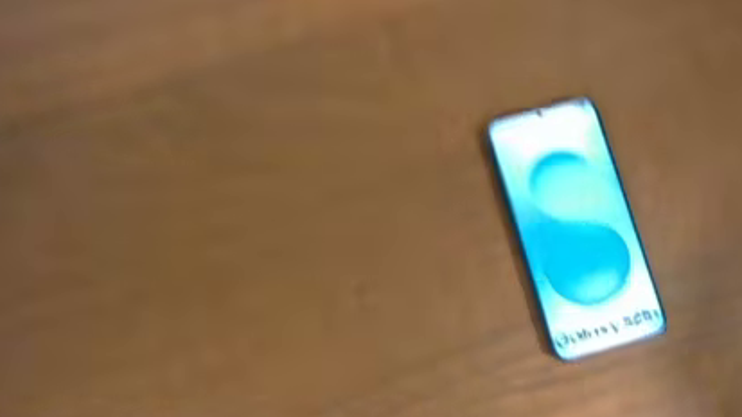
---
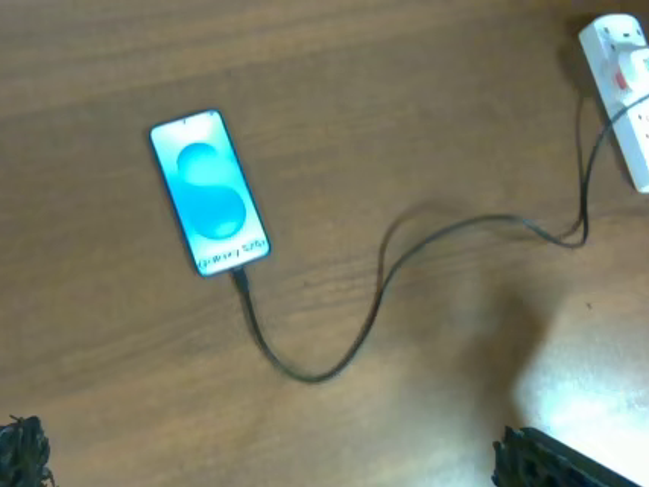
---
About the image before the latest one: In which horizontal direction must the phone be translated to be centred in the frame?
Left

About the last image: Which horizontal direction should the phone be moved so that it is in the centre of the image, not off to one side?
Right

